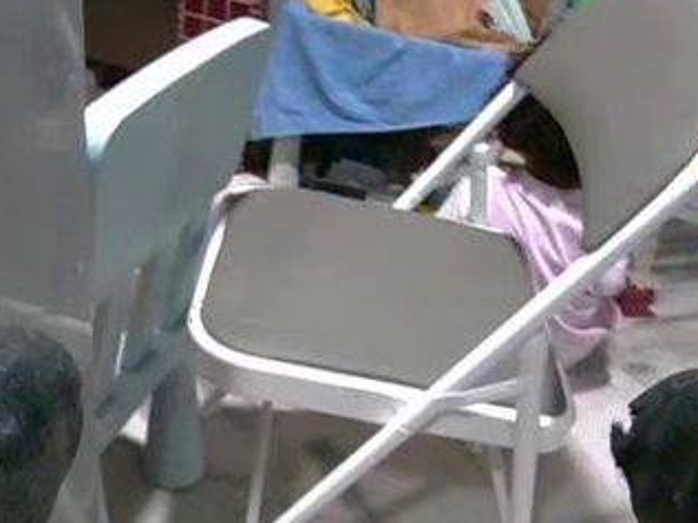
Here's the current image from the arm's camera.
Find the depth of the surface at (429, 239). Maybe 98.6cm.
Depth check: which is nearer the camera, the pale plastic chair at (171, 124) or the surface at (12, 367)? Should be the surface at (12, 367).
What's the depth to the surface at (336, 272)? Its depth is about 89.8cm.
Tell me the distance from the viewpoint to the surface at (177, 182). Maybe 79.7cm.
Depth of the surface at (350, 367) from the viewer? It's 77.7cm away.
Estimate the distance from the camera to the surface at (531, 332). Depth: 72.7cm.
How far does the pale plastic chair at (171, 124) sit from the surface at (531, 332)? Best guess: 33.6cm.
